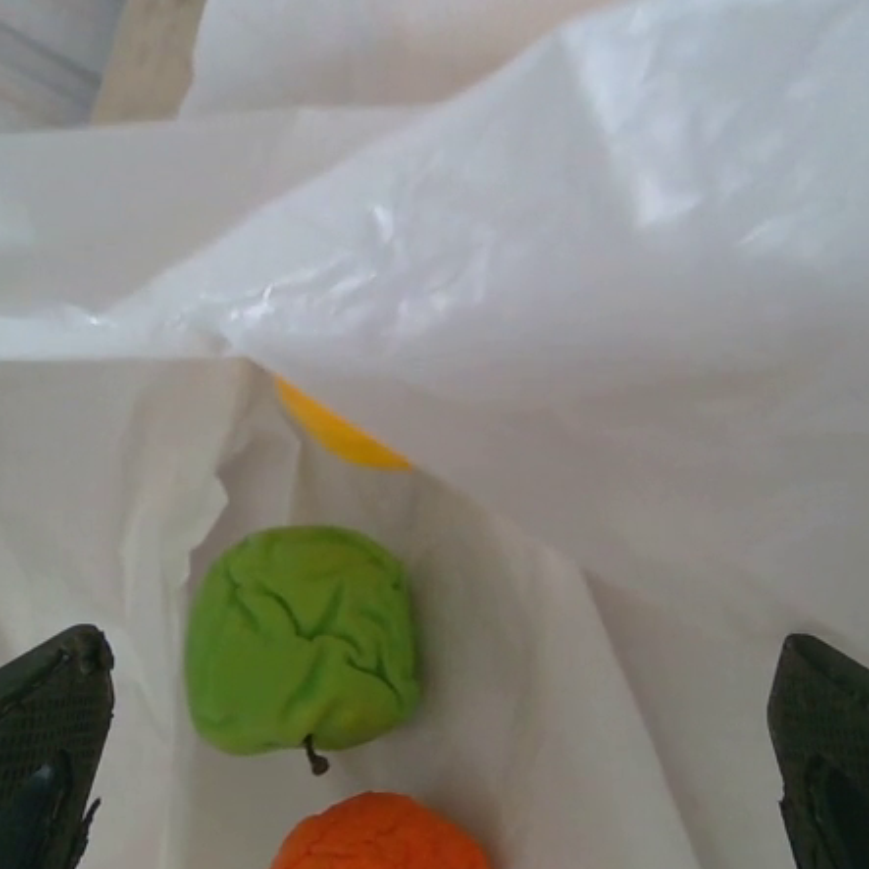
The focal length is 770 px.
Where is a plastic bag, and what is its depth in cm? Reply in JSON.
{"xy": [695, 297], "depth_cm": 19.4}
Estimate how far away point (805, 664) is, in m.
0.083
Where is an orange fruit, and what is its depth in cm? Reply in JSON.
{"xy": [381, 838], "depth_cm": 20.0}
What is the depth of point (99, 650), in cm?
8.8
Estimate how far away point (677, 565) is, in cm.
19.6
